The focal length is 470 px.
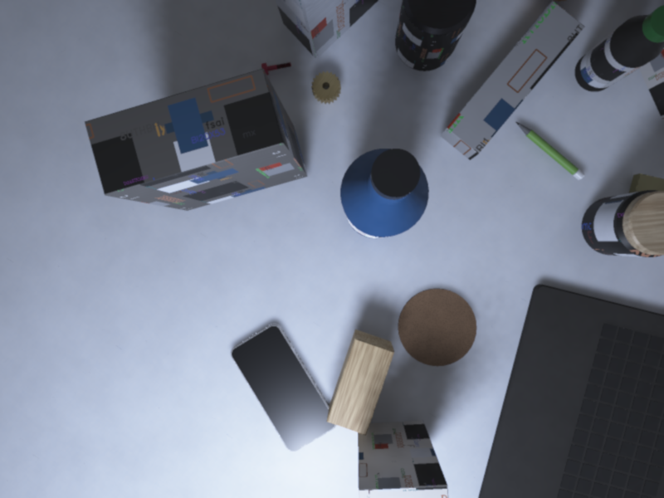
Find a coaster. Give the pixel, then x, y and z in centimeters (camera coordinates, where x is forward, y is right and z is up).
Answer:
(436, 327), at (58.2, 13.1, -9.8)

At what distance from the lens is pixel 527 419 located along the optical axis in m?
0.570

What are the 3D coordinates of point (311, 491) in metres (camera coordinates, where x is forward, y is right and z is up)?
(0.597, -0.026, -0.310)

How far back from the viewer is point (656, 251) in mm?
472

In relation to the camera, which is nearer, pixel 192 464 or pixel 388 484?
pixel 388 484

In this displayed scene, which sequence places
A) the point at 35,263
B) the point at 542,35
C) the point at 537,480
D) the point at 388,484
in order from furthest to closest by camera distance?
the point at 35,263 > the point at 537,480 > the point at 542,35 > the point at 388,484

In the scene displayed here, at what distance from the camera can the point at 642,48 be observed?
1.524ft

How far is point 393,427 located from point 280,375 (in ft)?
0.498

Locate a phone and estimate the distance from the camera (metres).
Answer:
(283, 387), 0.589 metres

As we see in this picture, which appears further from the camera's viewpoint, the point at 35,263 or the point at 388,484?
the point at 35,263

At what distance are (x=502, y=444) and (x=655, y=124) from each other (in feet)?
1.416

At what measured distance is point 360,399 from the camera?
0.535m

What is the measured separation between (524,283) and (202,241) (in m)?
0.408

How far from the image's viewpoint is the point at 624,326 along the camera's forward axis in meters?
0.563

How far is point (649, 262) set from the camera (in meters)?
0.572

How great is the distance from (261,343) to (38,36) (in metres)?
0.490

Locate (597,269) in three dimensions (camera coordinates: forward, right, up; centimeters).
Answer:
(57.5, 32.6, -2.5)

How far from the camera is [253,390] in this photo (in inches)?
23.25

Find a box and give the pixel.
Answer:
(512,80)

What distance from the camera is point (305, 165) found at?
23.28 inches
